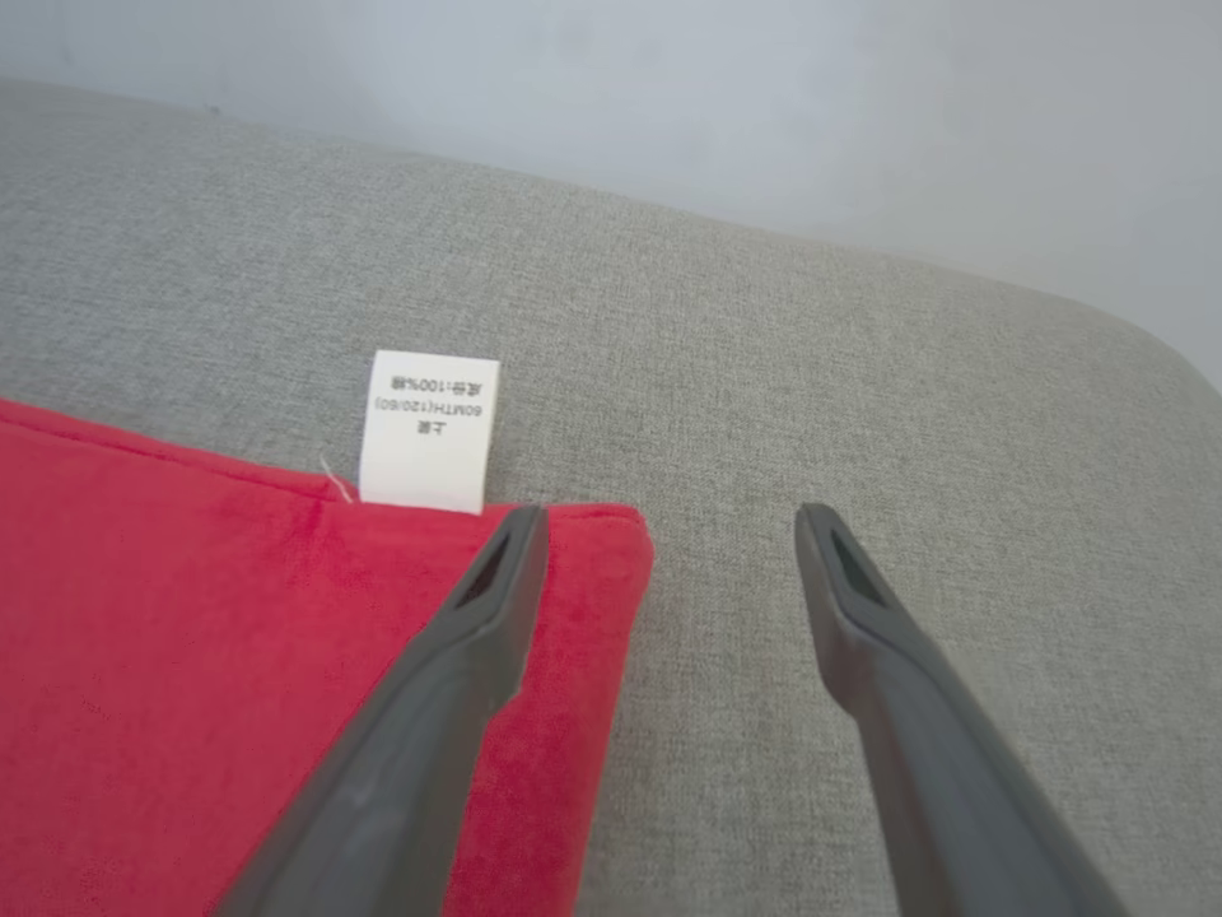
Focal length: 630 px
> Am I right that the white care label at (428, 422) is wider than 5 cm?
no
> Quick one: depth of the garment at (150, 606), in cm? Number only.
11.6
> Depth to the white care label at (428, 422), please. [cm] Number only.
12.8
